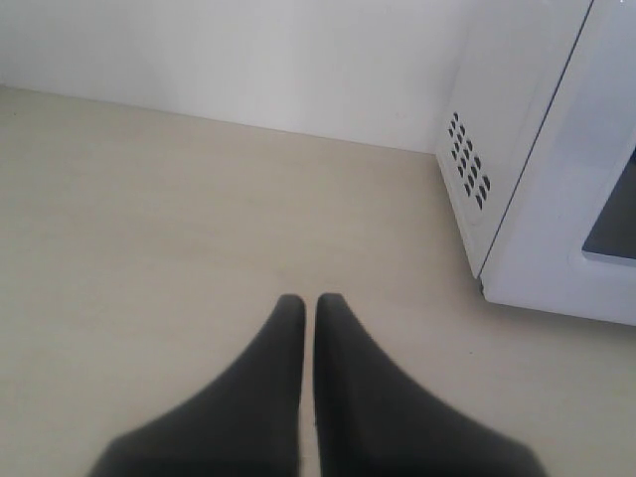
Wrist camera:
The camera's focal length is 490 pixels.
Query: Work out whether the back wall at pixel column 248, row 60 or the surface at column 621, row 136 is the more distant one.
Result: back wall at pixel column 248, row 60
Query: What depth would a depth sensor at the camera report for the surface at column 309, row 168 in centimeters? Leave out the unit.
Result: 59.9
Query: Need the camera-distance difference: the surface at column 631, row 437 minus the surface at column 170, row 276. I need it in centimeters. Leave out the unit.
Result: -8.1
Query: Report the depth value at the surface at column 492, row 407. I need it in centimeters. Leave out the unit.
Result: 33.0
